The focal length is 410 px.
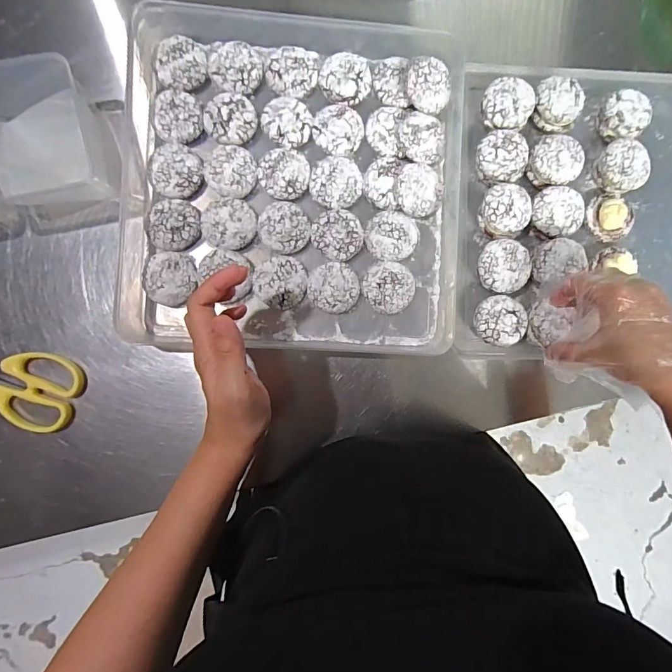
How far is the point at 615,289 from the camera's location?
0.976 ft

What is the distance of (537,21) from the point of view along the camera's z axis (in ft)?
1.73

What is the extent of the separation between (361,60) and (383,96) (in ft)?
0.14

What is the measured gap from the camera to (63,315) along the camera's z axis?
0.40 meters

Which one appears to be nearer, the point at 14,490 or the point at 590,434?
the point at 14,490

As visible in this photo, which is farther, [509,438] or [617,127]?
[509,438]

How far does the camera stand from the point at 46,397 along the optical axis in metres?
0.40

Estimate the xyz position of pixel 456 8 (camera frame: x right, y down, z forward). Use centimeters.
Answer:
(17.6, -47.2, 56.1)

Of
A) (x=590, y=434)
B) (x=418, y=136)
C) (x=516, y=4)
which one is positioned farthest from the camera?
(x=590, y=434)

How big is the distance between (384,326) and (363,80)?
23.7 centimetres

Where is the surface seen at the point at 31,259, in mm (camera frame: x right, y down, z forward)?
(-284, -73, 402)

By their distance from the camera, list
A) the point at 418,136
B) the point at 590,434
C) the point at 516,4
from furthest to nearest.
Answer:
the point at 590,434 → the point at 516,4 → the point at 418,136

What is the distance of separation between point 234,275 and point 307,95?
0.22m

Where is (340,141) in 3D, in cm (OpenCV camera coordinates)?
(0.6, -18.6, 38.4)

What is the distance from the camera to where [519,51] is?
0.55 metres

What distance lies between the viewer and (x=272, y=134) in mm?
385

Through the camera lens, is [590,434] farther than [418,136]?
Yes

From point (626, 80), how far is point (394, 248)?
306mm

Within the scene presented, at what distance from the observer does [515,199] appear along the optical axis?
1.222 ft

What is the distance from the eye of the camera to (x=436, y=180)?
38.3 cm

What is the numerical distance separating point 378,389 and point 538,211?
23.3 centimetres

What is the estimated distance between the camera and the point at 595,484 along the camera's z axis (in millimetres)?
1192

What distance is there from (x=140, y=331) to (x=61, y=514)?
184 millimetres
